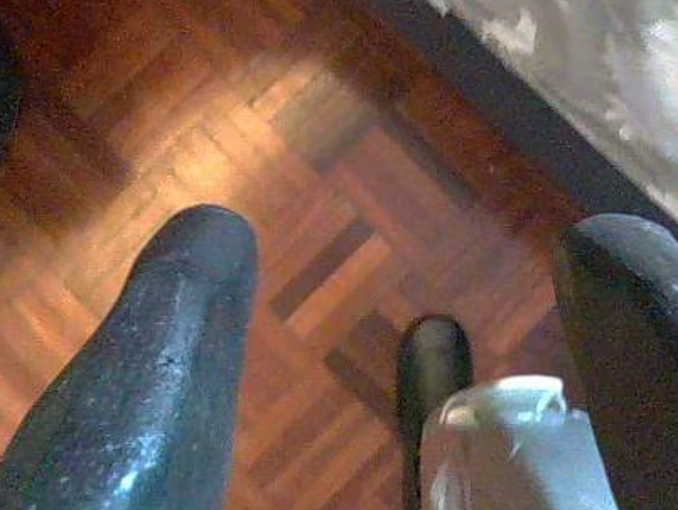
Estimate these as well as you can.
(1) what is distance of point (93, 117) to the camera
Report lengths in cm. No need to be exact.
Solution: The depth is 66 cm.
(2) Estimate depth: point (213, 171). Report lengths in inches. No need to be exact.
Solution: Maybe 26 in.
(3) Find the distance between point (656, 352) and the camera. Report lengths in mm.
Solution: 73 mm from the camera.
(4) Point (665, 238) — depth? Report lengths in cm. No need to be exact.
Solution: Maybe 9 cm.
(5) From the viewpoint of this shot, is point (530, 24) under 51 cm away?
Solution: Yes
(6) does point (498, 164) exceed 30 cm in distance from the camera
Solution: Yes
